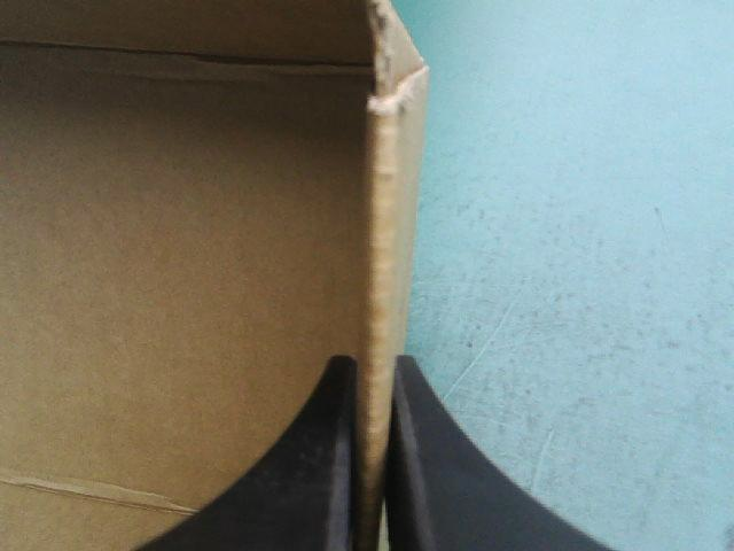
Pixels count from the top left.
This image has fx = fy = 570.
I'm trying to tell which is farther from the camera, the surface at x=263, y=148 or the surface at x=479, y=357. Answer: the surface at x=479, y=357
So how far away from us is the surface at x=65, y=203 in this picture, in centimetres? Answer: 18.8 cm
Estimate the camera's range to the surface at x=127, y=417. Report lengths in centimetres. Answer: 20.0 cm
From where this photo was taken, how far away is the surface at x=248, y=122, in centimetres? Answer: 17.8 cm
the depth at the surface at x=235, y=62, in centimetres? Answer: 17.5 cm
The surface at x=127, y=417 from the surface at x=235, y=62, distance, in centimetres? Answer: 12.6 cm
